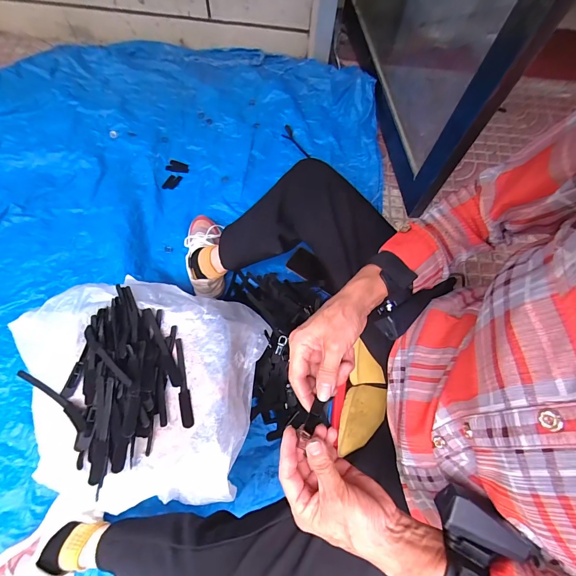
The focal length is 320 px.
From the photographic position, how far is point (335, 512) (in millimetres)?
282

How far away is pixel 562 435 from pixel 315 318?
7.94 inches

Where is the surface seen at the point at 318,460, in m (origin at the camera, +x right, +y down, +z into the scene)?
(0.028, 0.158, 0.297)

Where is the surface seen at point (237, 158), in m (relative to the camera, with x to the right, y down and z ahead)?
(-0.161, -0.411, 1.029)

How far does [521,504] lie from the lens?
214 mm

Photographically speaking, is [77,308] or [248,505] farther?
[248,505]

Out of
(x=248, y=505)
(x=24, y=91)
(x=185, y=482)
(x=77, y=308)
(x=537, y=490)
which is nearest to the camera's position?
(x=537, y=490)

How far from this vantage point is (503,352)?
0.234m

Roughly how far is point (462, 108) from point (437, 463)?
667 millimetres

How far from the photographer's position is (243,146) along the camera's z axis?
104.4 cm

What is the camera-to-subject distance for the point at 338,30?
131.1 cm

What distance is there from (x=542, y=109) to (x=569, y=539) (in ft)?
5.112

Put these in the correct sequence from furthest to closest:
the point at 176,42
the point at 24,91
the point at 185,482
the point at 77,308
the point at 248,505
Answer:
the point at 176,42, the point at 24,91, the point at 248,505, the point at 77,308, the point at 185,482

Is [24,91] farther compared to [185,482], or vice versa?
[24,91]

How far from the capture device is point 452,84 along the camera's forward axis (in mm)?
1195

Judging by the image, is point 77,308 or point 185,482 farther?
point 77,308

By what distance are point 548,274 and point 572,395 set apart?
76 mm

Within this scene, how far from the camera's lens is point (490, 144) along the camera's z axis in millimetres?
1152

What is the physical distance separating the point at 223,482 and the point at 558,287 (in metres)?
0.516

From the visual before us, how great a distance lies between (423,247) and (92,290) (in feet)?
1.835

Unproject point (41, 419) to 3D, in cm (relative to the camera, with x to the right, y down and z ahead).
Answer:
(-38.7, 20.7, 51.0)

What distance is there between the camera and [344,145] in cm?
106.4

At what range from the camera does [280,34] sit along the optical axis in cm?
117.0
